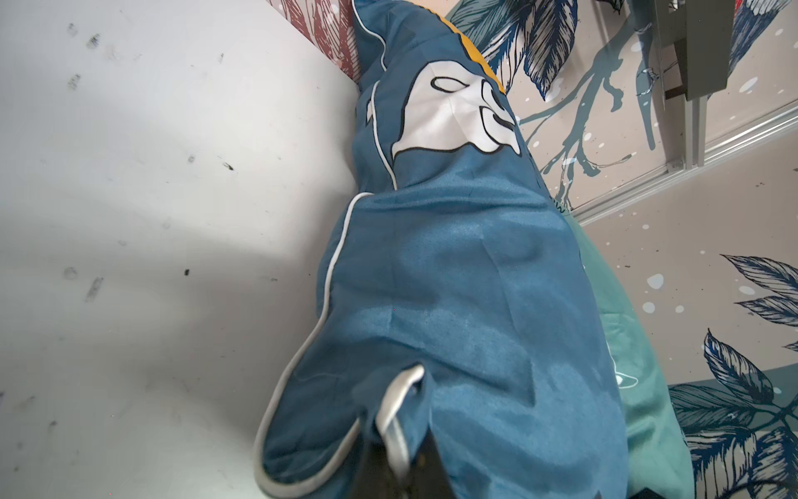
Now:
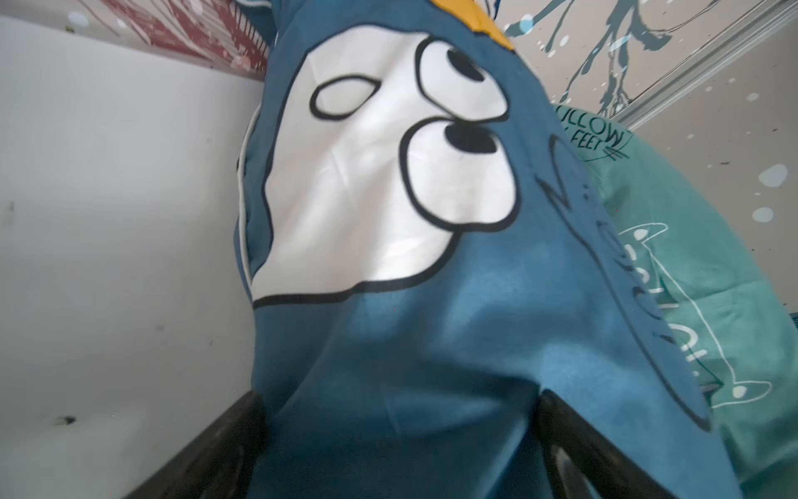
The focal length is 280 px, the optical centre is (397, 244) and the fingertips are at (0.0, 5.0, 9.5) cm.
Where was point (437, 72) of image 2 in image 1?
[488, 95]
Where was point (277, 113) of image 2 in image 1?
[410, 82]
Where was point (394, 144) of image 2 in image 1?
[476, 106]
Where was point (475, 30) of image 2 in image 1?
[500, 90]
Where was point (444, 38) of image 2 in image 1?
[490, 83]
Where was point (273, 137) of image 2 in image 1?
[408, 90]
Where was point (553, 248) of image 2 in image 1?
[531, 174]
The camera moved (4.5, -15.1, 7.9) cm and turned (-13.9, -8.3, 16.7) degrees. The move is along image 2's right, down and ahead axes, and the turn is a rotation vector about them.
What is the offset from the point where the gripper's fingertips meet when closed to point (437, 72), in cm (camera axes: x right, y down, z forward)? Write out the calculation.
Match in image 1: (488, 95)
Lens distortion: small, but non-square pixels can throw off triangulation
Estimated depth ≈ 14.1 cm
Right of the camera ≈ 2.0 cm
Down from the camera ≈ -8.2 cm
From the fingertips = (right, down, depth) - fingertips = (2.0, -8.2, 14.1) - (0.0, 5.0, 9.5) = (2.0, -13.2, 4.6) cm
If I closed now, would that point be between the fingertips? no
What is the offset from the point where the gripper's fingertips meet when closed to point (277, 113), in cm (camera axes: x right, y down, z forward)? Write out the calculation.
Match in image 1: (410, 82)
Lens distortion: small, but non-square pixels can throw off triangulation
Estimated depth ≈ 14.1 cm
Right of the camera ≈ -6.0 cm
Down from the camera ≈ -6.2 cm
From the fingertips = (right, down, depth) - fingertips = (-6.0, -6.2, 14.1) - (0.0, 5.0, 9.5) = (-6.0, -11.2, 4.6) cm
If I closed now, would that point be between the fingertips? no
